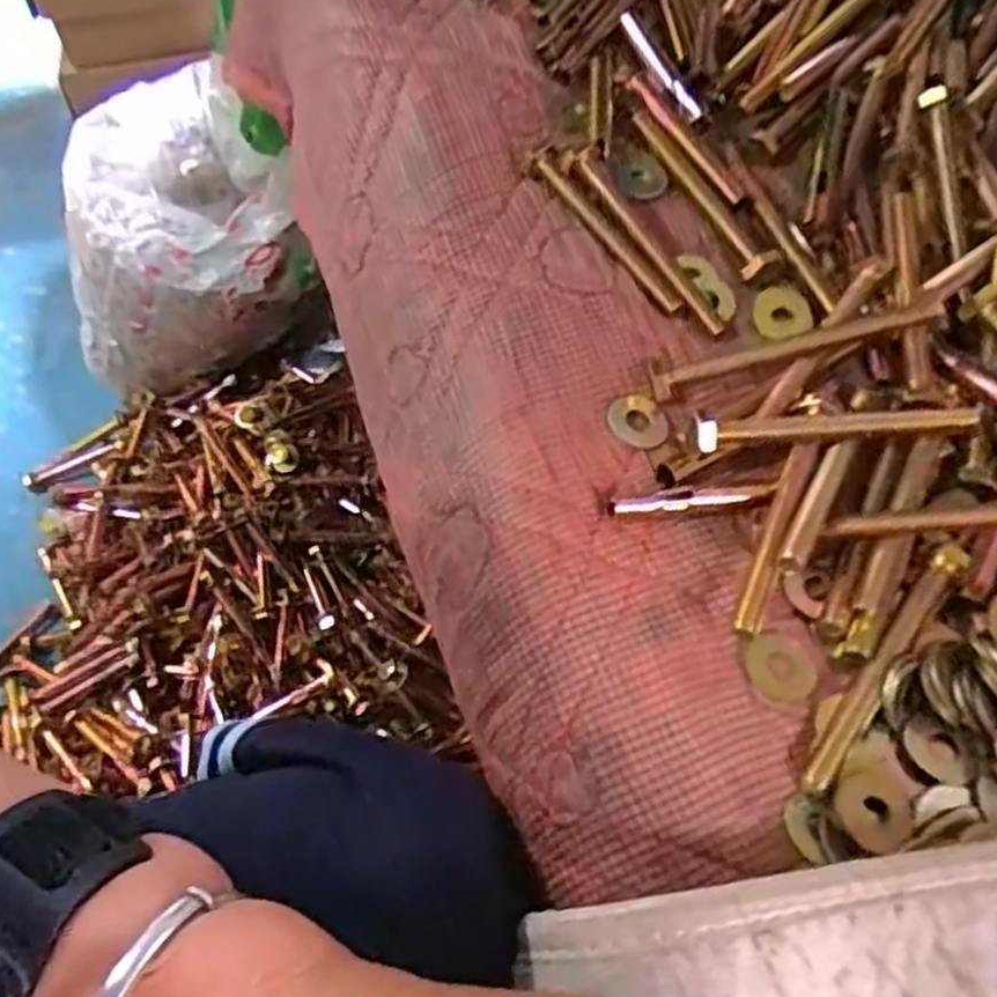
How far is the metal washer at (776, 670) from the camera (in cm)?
29.8
